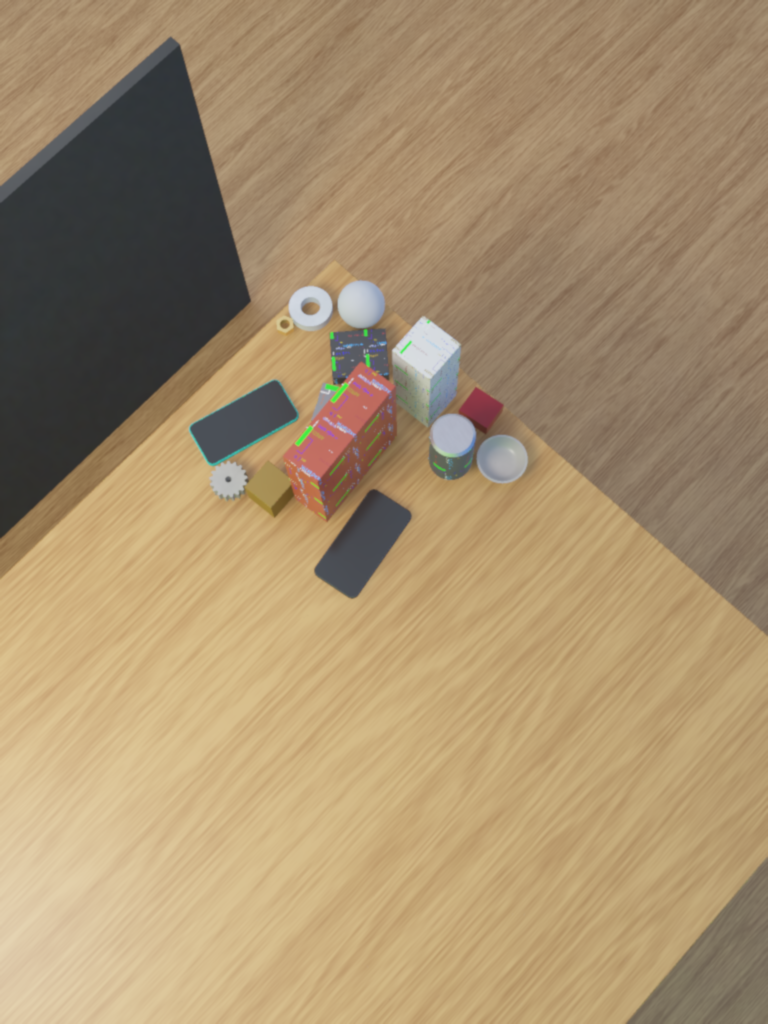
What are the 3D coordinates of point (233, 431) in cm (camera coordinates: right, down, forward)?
(-23.1, -12.4, 198.0)

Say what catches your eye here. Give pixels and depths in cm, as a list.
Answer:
- gear [226, 486]: 194.1 cm
- ball [361, 304]: 196.6 cm

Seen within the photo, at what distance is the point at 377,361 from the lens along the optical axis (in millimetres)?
1986

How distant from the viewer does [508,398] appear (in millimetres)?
2664

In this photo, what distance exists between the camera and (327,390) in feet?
6.285

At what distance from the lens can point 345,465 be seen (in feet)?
5.966

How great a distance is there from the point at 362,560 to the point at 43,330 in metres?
0.696

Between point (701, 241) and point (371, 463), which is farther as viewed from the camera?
point (701, 241)

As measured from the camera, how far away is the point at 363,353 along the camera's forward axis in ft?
6.529

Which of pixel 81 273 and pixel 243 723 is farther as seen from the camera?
pixel 81 273

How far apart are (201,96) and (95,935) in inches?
73.11

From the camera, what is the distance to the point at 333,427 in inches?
69.40

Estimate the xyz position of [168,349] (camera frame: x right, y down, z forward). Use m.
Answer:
(-0.432, -0.326, 2.584)

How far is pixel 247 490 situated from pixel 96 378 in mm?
657

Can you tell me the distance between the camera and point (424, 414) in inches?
76.39

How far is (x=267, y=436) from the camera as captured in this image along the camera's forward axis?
1980 millimetres

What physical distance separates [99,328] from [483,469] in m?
0.791

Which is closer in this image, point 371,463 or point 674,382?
point 371,463
